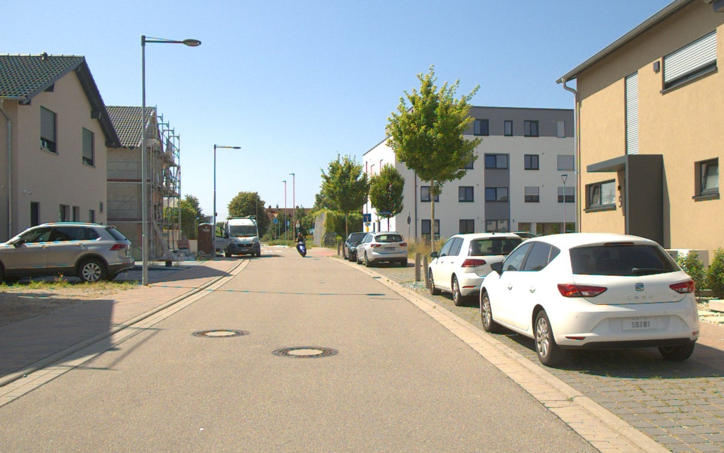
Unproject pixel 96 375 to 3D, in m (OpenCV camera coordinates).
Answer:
(-2.80, 1.50, 7.17)

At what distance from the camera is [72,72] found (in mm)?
25839

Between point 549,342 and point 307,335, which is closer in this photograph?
point 549,342

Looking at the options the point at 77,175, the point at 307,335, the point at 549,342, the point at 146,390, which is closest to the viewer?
the point at 146,390

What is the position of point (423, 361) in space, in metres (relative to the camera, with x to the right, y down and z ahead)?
(0.74, 1.54, 8.05)

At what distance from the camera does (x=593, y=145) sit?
2113cm

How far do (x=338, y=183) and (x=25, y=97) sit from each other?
23277 mm

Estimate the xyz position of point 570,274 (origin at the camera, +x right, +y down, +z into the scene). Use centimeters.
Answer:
(231, 51, 742)

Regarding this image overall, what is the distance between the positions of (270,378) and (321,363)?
97cm

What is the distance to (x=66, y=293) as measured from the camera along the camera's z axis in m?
15.5

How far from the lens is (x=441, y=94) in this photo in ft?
60.2

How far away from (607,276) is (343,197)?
3488cm

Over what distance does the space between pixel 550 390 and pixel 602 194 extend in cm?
1541

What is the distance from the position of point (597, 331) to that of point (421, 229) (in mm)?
52909

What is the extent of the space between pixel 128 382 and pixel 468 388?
3450 mm

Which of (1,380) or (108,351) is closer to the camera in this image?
(1,380)

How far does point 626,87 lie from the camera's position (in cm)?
1892

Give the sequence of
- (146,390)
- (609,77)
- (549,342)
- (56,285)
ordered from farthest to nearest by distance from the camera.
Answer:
(609,77), (56,285), (549,342), (146,390)

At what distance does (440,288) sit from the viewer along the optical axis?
15.9 m

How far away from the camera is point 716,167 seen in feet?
49.7

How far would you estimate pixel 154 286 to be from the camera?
18064 millimetres

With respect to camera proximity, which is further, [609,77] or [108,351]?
[609,77]

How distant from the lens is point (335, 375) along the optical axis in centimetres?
730
